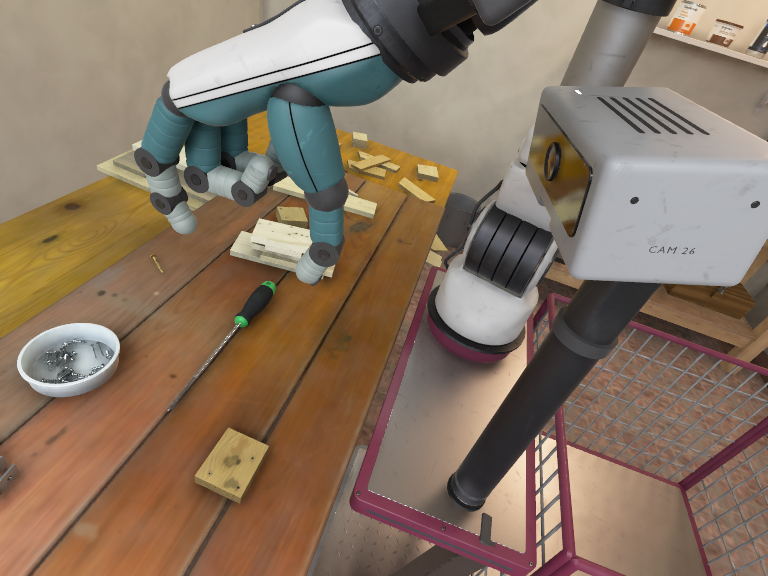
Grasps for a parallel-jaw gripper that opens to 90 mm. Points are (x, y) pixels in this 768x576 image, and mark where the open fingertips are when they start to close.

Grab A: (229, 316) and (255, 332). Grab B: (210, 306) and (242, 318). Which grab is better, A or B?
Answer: A

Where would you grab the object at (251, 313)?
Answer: [[233, 312], [260, 324]]

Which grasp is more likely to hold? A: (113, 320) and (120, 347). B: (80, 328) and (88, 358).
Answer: B

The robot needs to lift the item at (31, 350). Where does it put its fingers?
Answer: [[6, 376], [91, 356]]

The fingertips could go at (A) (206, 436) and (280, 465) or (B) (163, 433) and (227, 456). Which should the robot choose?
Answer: A

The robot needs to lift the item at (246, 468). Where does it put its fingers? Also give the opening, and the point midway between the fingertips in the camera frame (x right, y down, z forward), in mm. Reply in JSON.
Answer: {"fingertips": [[202, 452], [265, 479]], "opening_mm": 75, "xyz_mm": [-160, 190, 456]}

